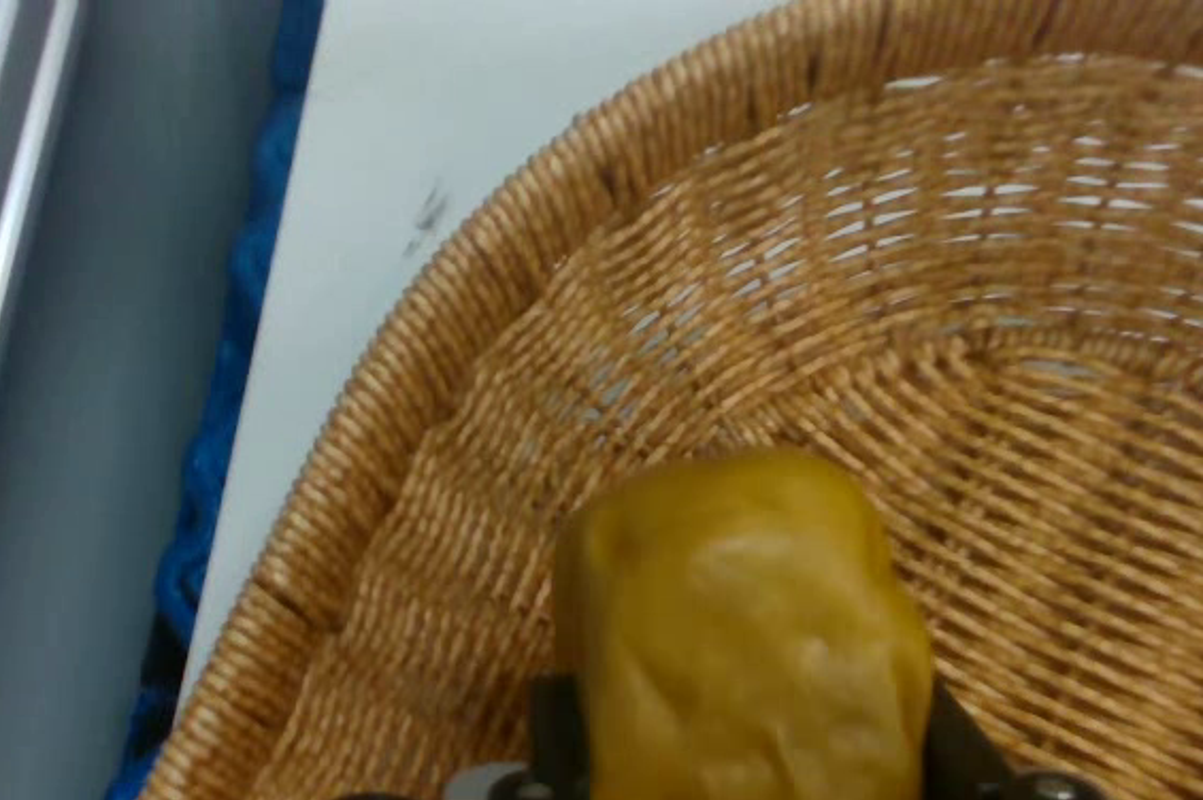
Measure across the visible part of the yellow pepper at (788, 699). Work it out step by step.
Actual size ≈ 4.3 cm
Opposite edges: (587, 726), (931, 680)
Size in pixels = sqrt((931 - 587)^2 + (726 - 680)^2) = 347 px
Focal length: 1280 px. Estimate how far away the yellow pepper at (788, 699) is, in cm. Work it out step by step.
Distance from the camera = focal length * actual size / size in pixels = 1280 * 4.3 / 347 = 15.9 cm
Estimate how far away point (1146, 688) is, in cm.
25.7
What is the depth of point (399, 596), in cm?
25.4
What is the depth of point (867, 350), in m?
0.277
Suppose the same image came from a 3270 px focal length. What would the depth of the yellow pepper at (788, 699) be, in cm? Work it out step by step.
Distance from the camera = focal length * actual size / size in pixels = 3270 * 4.3 / 347 = 40.5 cm
